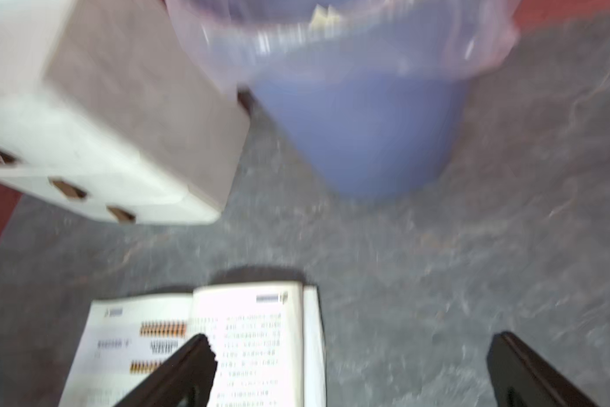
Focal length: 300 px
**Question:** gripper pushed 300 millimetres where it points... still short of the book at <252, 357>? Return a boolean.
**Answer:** False

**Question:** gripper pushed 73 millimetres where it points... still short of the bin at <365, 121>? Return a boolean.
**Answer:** True

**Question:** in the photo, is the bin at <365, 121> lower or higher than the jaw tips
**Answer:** Higher

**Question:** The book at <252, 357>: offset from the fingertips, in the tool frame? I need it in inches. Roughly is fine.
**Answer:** left by 4, down by 9 and forward by 6

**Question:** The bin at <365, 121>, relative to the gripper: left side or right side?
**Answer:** right

